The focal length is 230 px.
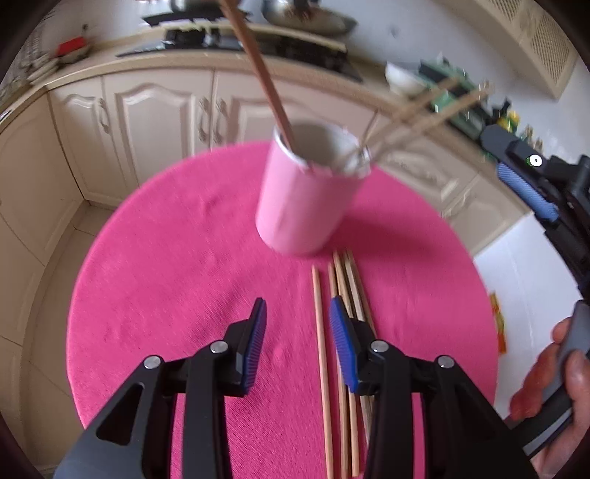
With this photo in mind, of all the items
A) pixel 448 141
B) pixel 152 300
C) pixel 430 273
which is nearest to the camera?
pixel 152 300

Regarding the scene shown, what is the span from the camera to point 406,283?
0.833 ft

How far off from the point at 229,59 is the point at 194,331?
1.766 ft

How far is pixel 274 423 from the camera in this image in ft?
0.462

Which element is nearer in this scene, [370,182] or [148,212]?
[148,212]

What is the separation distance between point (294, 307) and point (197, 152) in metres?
0.616

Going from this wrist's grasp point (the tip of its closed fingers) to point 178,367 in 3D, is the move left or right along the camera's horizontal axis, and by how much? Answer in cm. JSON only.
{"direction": "left", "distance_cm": 4.5}

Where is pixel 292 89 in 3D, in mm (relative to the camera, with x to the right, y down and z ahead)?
(-10, -368, 438)

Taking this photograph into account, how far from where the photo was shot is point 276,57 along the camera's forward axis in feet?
1.380

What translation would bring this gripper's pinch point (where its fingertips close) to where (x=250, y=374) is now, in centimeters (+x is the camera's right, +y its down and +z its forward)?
(-1.7, 1.4, -5.5)

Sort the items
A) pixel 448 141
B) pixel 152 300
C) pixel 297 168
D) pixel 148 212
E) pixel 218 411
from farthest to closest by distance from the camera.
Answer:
pixel 448 141 → pixel 148 212 → pixel 152 300 → pixel 297 168 → pixel 218 411

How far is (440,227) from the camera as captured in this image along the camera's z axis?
0.344m

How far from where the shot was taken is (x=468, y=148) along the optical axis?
496 millimetres

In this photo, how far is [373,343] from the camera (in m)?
0.079

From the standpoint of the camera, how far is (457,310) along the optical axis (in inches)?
9.98

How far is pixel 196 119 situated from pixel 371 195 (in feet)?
1.683

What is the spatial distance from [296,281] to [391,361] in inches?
6.05

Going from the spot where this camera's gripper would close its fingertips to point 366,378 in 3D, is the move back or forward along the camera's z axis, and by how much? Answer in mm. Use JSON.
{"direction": "back", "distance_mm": 64}

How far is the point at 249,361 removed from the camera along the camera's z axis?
0.078 meters

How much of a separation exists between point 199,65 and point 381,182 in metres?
0.495

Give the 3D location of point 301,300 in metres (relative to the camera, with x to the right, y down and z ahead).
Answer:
(0.004, 0.050, 0.209)

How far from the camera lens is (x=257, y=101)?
0.471 m

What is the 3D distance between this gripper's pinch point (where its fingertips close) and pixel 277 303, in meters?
0.075

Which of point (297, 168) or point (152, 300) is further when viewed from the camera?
point (152, 300)

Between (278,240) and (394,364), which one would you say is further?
(278,240)

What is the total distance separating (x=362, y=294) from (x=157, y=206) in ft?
0.804

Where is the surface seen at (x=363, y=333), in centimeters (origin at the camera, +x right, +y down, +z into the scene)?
(2.8, 3.7, 8.9)
